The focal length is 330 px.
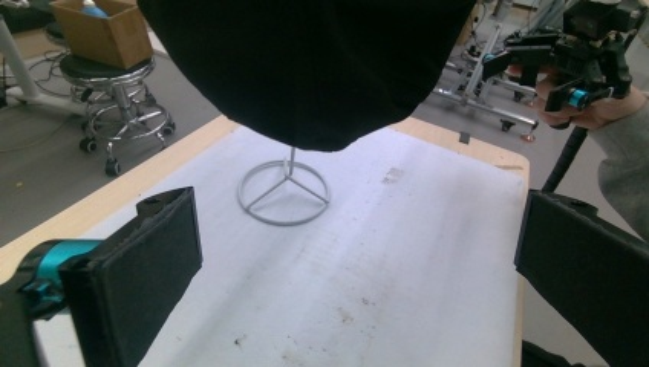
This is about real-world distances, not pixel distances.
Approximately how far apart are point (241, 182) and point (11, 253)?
279mm

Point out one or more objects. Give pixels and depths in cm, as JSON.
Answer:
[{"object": "cap", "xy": [306, 64], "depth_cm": 20.4}, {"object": "stool", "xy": [115, 84], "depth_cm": 118.9}]

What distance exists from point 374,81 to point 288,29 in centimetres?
6.7

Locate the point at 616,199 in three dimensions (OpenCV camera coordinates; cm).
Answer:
(38.2, 2.1, 43.2)

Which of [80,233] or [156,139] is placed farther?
[156,139]

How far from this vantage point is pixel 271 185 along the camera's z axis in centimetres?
51.5

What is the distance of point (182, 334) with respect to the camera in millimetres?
334

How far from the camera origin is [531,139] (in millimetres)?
1966

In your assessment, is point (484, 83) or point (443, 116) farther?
point (484, 83)

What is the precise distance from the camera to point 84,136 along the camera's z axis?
1.528 m

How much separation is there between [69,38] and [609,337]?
61.84 inches

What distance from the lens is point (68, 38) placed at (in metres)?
1.178

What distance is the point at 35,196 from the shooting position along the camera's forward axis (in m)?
1.241

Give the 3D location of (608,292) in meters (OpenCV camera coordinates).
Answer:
(0.058, 0.022, 0.067)

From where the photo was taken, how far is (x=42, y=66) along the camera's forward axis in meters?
1.991

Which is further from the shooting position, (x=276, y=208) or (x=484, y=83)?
(x=484, y=83)

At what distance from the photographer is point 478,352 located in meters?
0.352

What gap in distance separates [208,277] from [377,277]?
20.1 centimetres
